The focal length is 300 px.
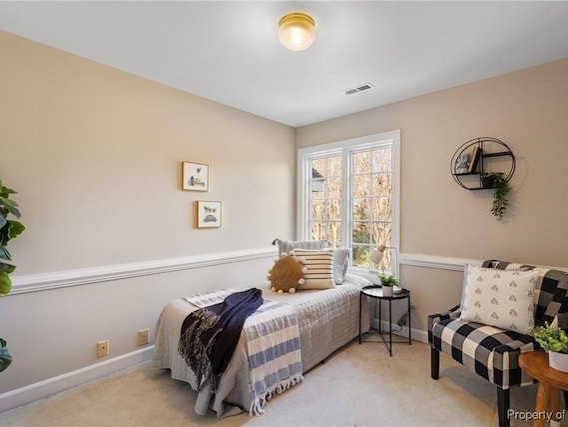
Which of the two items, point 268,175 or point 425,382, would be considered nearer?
point 425,382

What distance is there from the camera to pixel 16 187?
2.10 meters

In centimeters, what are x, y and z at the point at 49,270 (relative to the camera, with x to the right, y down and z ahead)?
(-170, 41, 222)

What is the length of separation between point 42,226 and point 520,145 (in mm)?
3781

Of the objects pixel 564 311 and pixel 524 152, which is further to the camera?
pixel 524 152

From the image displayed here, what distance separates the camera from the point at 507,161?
8.07 ft

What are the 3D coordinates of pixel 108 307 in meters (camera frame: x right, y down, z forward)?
(-1.43, 0.77, 2.47)

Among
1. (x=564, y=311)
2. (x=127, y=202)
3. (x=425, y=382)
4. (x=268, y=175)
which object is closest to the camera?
(x=564, y=311)

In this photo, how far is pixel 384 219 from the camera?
3.33 meters

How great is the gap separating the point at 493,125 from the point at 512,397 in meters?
2.14

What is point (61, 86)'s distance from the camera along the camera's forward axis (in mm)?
2273

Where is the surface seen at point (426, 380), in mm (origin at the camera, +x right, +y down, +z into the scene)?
(1105, 1286, 2232)

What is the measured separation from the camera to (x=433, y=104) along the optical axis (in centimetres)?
288

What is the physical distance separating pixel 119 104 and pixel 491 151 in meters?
3.24

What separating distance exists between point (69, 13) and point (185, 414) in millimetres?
2612

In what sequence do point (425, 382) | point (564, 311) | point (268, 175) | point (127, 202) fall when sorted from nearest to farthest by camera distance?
point (564, 311), point (425, 382), point (127, 202), point (268, 175)

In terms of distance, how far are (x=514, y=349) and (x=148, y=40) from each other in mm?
3117

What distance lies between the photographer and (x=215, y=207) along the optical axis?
3206 millimetres

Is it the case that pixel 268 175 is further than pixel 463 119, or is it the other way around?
pixel 268 175

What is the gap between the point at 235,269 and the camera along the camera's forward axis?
3.37 meters

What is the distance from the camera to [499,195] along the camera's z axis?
2442mm

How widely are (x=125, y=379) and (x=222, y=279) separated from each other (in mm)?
1200

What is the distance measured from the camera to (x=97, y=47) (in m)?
2.22
